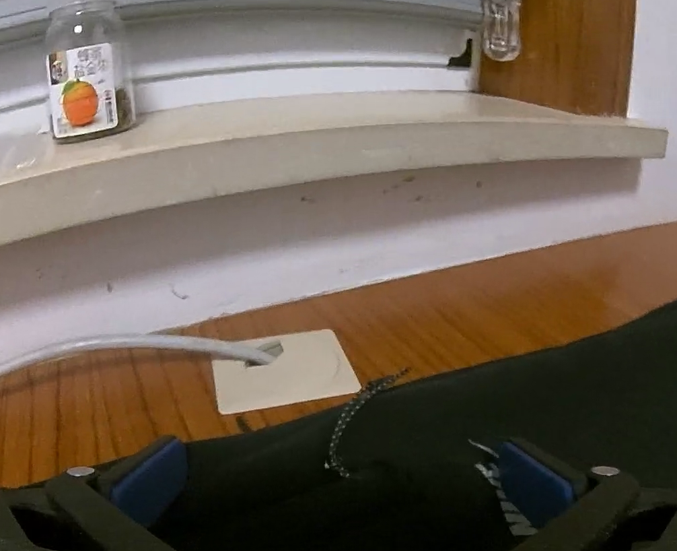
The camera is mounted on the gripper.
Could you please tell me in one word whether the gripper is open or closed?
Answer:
Open
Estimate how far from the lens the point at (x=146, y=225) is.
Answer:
0.25 meters.
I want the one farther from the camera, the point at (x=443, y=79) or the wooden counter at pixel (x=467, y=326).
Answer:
The point at (x=443, y=79) sits farther back.
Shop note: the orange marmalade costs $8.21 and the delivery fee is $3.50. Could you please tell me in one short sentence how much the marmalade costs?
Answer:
The marmalade costs $8.21.
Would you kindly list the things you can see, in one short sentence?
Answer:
I can see a glass jar, a pale sill, a wooden surface, a beige plate with a grey cable, and some black fabric.
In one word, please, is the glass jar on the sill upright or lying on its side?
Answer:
Upright
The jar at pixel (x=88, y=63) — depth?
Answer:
0.22 meters, roughly.
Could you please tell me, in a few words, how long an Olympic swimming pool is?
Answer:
50 metres long
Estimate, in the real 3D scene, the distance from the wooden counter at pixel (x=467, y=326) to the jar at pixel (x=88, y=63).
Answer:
roughly 0.26 meters
